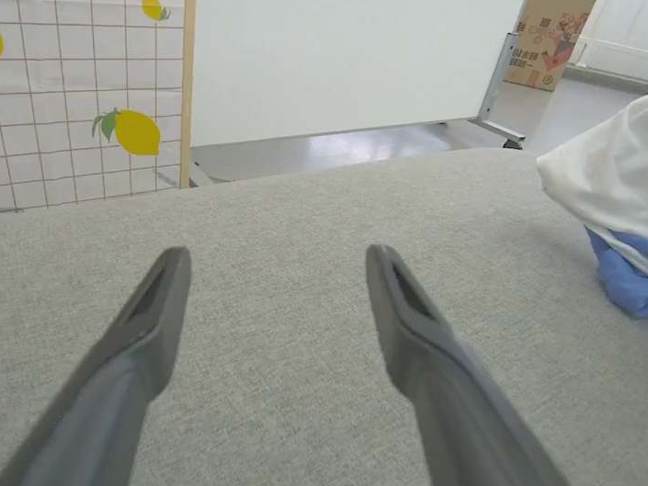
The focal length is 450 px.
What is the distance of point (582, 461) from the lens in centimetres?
20.6

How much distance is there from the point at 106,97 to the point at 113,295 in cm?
60.2

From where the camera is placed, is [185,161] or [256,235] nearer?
[256,235]

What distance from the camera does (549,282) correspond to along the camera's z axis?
0.320 m

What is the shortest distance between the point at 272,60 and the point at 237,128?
18.0 cm

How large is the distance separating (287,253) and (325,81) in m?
0.987

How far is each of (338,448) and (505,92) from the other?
7.974 feet

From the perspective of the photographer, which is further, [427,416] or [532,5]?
[532,5]

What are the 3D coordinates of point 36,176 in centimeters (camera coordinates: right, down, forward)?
(-48.8, -11.3, 70.3)

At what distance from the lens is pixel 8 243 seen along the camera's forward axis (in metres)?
0.243

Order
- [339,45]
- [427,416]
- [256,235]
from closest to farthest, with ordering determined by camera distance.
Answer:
[427,416]
[256,235]
[339,45]

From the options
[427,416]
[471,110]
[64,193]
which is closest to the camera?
[427,416]

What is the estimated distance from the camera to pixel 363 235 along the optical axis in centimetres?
32.3

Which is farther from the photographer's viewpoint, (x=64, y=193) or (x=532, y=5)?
(x=532, y=5)

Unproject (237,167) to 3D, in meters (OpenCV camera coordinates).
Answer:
(-0.224, -0.196, 1.144)

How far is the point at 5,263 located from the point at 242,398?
0.155 metres

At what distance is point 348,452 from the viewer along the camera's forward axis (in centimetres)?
18.3

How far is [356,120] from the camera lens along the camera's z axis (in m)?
1.320

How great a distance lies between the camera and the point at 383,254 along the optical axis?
116 mm

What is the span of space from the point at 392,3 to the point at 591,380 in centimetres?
113.5

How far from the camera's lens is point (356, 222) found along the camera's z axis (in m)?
0.335

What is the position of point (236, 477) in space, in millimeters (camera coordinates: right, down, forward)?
(-32, 85, 163)

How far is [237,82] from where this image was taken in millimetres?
1021
